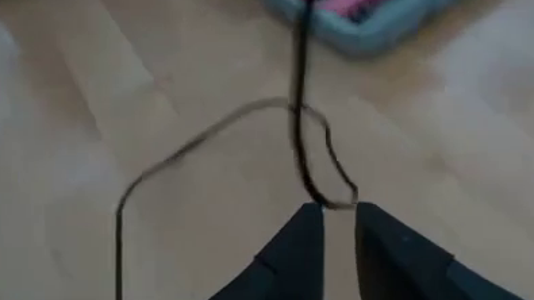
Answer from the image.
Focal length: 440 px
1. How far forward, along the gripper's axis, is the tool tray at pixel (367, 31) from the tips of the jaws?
0.145 meters
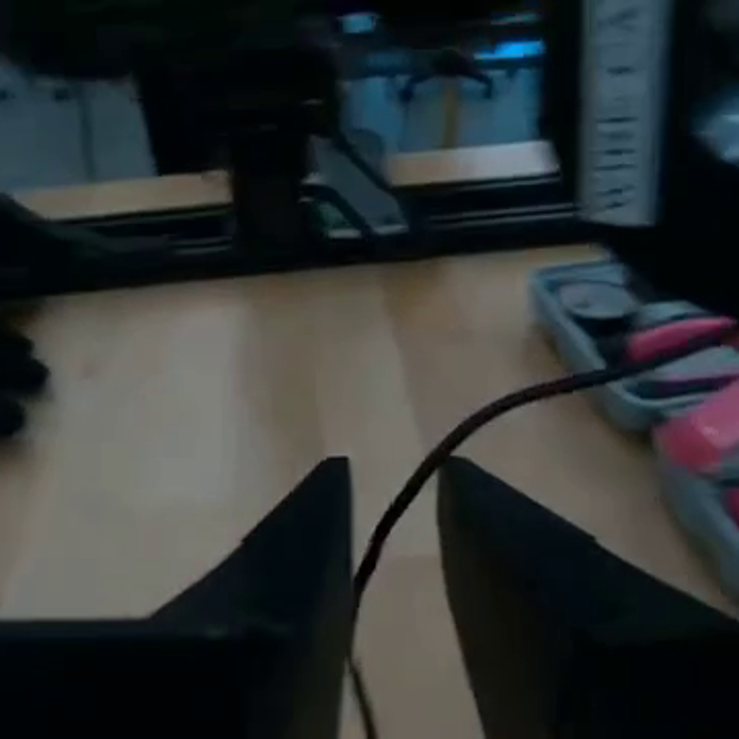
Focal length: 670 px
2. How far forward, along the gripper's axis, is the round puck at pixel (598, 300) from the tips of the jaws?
0.244 meters
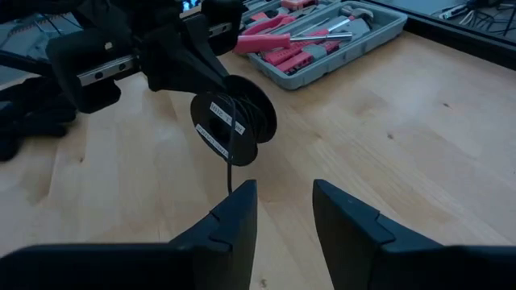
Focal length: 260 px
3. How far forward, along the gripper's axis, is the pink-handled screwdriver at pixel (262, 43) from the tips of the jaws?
0.297 meters
